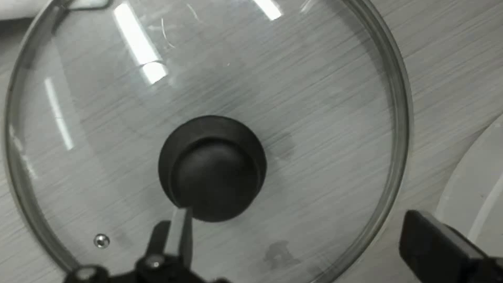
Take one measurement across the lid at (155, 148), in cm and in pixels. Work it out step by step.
Actual size ≈ 25.2 cm
Edge pixels: (5, 148), (408, 148)
Size in the image = 408 - 5 = 403 px
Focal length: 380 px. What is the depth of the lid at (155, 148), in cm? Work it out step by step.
Depth = focal length × actual size / size in the image = 380 × 25.2 / 403 = 23.8 cm
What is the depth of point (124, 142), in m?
0.240
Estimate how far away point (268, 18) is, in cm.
22.0
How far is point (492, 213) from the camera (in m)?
0.262
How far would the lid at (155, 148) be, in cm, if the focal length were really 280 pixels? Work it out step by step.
Depth = focal length × actual size / size in the image = 280 × 25.2 / 403 = 17.5 cm
